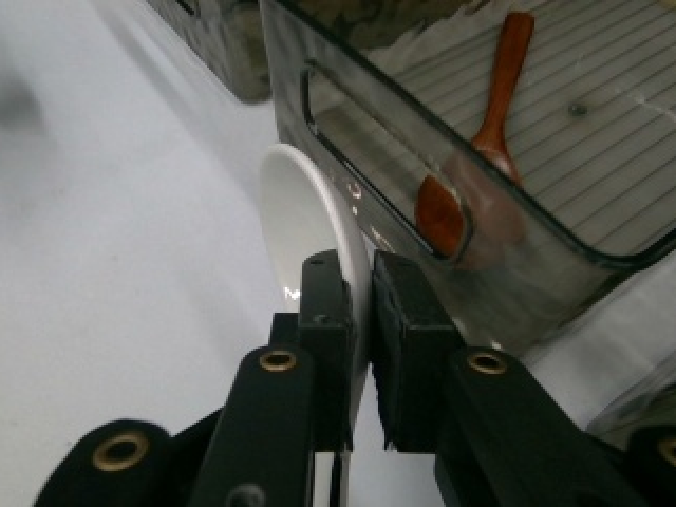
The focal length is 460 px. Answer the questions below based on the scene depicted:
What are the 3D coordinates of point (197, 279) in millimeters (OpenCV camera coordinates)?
(-56, 10, 179)

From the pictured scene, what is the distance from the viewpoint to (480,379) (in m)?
0.066

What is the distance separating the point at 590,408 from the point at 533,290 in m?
0.064

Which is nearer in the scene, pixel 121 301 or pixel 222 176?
pixel 121 301

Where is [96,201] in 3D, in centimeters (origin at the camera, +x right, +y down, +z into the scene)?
(-11.0, -2.4, 20.2)

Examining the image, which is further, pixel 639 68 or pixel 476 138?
pixel 639 68

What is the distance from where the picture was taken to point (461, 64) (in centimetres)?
25.1

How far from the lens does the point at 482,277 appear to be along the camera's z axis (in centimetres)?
13.5

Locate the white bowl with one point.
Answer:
(307, 227)

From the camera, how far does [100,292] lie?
0.580 ft

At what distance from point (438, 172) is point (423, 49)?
15.3 centimetres

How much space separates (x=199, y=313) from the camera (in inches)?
6.75

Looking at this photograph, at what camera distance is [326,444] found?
77 millimetres

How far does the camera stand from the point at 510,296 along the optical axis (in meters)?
0.129

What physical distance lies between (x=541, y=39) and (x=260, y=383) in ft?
0.892

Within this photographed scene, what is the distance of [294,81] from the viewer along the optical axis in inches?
6.63

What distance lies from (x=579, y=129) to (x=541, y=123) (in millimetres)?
17

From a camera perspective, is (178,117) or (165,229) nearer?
(165,229)
